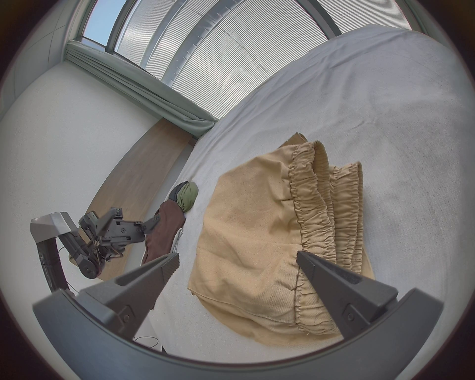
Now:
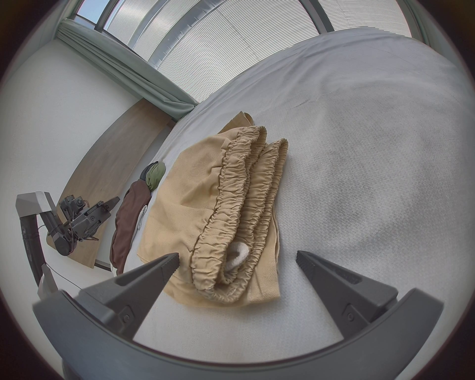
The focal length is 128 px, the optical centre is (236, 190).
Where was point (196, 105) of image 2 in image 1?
[216, 121]
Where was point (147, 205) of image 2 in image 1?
[182, 228]
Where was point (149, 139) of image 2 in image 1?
[172, 157]
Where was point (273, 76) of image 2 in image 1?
[306, 90]
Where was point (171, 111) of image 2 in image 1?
[192, 129]
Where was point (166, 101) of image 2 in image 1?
[186, 120]
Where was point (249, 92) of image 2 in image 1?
[285, 108]
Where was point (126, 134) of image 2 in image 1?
[149, 153]
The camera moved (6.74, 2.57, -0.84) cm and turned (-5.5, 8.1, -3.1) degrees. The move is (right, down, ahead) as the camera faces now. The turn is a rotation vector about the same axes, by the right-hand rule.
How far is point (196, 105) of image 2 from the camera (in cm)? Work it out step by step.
Same point in image 1: (216, 121)
Lens distortion: too large to triangulate
Depth by eye: about 107.7 cm
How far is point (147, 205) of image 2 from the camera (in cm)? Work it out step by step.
Same point in image 1: (182, 228)
Lens distortion: too large to triangulate
Depth by eye: about 39.6 cm
